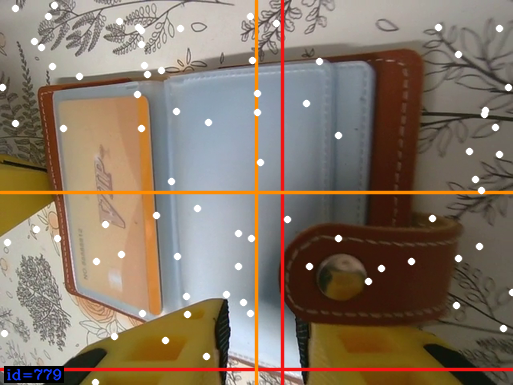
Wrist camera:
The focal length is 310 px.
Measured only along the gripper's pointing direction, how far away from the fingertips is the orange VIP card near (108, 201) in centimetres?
5
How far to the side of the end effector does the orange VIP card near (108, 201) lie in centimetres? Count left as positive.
6
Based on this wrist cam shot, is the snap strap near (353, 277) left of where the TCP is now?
no
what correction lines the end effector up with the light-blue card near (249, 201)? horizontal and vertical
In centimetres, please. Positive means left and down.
0, -3
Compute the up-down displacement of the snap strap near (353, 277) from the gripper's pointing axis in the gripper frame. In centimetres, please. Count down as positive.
-3
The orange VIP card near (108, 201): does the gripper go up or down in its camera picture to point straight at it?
up
